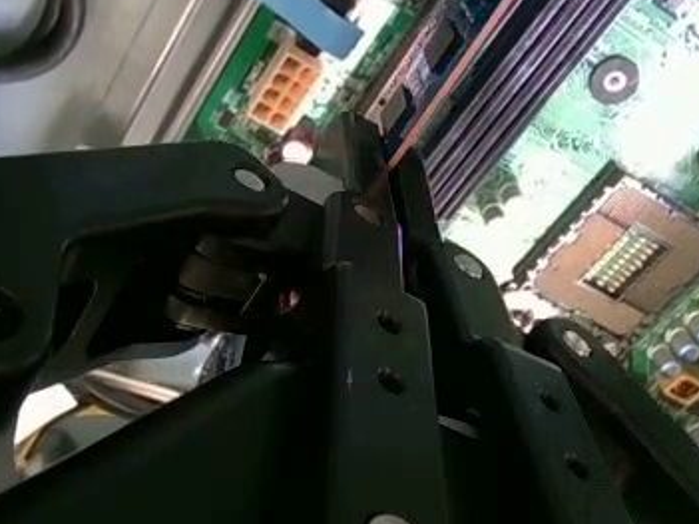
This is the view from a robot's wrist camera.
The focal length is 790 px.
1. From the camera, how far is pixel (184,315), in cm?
10.7 cm
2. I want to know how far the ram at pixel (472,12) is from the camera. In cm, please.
15.9 cm
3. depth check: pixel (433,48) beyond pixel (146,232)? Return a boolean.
True
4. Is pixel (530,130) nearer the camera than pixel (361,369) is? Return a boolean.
False
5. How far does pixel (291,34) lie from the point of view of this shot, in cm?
16.9 cm
